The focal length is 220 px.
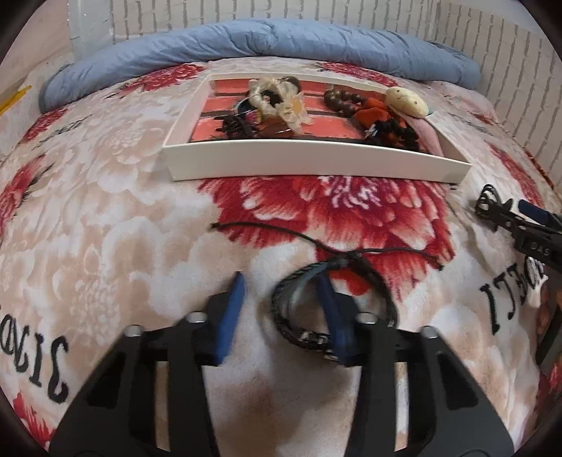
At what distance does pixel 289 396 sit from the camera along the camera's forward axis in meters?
0.084

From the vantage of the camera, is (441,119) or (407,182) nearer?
(407,182)

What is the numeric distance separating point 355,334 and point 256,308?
0.060 metres

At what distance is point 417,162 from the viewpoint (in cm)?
17.6

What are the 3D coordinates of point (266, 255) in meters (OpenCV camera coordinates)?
(-0.009, 0.019, 0.135)

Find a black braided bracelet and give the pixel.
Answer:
(286, 309)

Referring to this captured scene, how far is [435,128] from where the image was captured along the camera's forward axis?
23.7 centimetres

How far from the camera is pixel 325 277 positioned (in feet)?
0.372

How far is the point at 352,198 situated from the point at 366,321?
118mm

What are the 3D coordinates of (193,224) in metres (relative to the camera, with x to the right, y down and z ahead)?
(-0.062, 0.001, 0.144)

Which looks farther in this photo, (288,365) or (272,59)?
(272,59)

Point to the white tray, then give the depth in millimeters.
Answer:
[309,163], 169 millimeters

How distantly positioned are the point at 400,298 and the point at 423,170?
0.142 m

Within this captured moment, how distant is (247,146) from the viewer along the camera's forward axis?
5.83 inches

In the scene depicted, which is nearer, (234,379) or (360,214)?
(234,379)

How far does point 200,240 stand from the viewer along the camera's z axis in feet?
0.452

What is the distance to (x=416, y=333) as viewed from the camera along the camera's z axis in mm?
69

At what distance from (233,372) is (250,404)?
0.020m

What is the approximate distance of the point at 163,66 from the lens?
48.4cm
